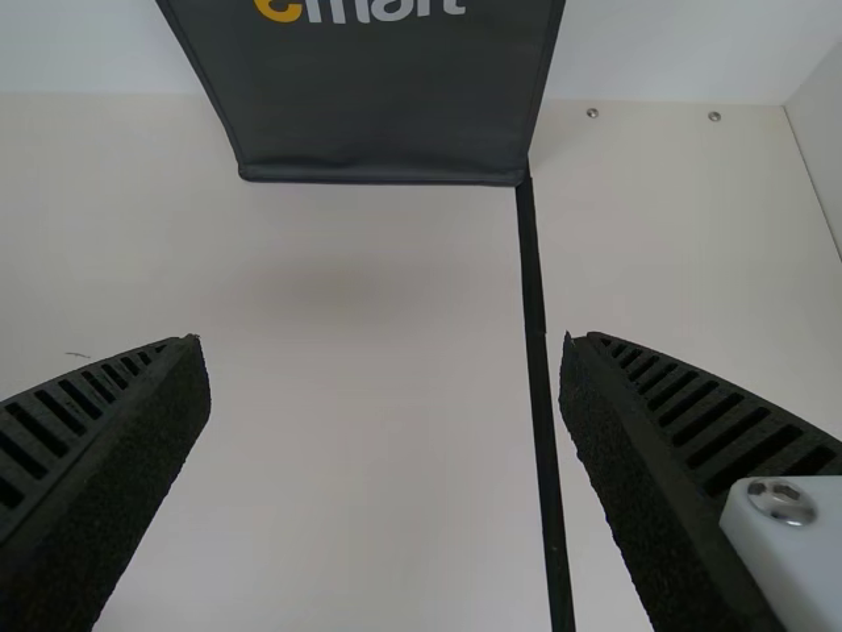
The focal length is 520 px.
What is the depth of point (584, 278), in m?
0.493
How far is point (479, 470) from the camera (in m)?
0.417
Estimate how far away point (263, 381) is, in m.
0.446
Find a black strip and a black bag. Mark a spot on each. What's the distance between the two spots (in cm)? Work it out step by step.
Black strip: at (530, 257), depth ≈ 50.1 cm
Black bag: at (332, 91), depth ≈ 43.3 cm
Difference across the image ≈ 22.4 cm
Depth difference = 50.1 - 43.3 = 6.8 cm
Straight-line distance = sqrt(difference across the image^2 + depth difference^2) = sqrt(22.4^2 + 6.8^2) = 23.4 cm
